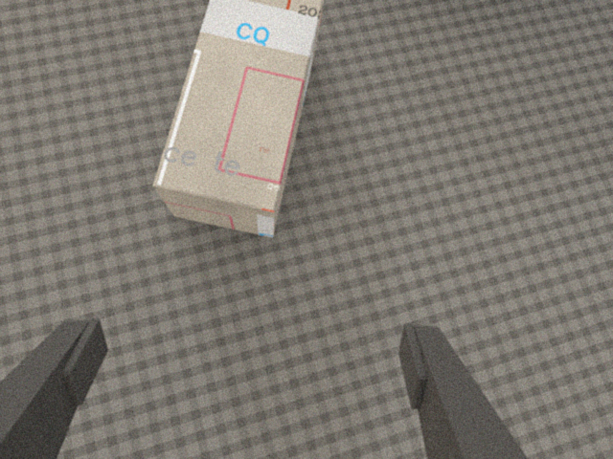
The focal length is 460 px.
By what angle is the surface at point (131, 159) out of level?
Approx. 0 deg
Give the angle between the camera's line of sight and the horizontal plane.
Approx. 75 deg
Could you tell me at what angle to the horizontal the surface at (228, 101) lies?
Approx. 0 deg
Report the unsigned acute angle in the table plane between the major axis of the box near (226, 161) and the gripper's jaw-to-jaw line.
Approx. 79 deg
